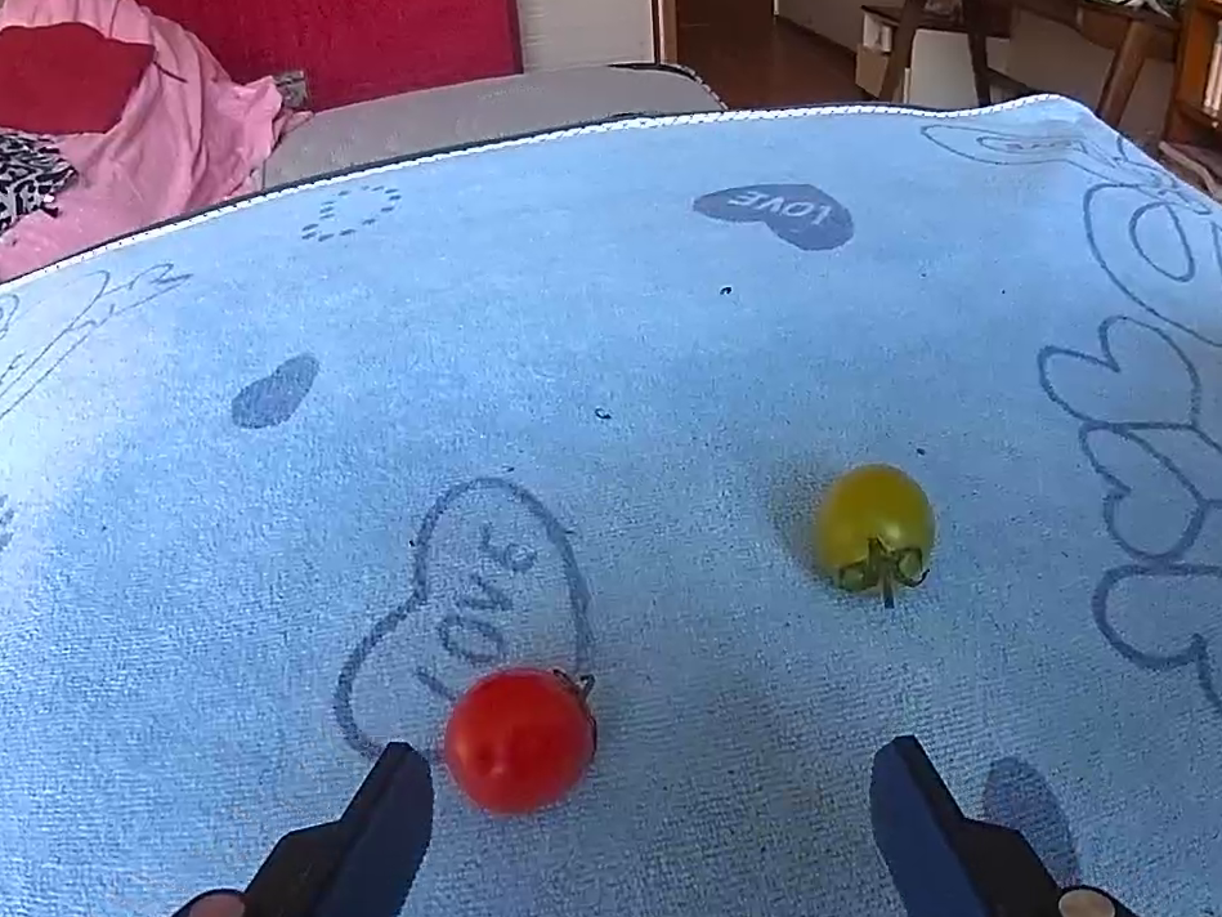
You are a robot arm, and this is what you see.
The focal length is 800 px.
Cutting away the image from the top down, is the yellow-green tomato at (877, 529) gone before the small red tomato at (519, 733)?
yes
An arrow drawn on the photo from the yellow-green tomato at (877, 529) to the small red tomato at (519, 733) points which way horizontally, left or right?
left
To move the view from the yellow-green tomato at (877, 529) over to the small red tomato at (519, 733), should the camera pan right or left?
left
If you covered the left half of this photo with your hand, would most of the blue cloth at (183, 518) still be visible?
no
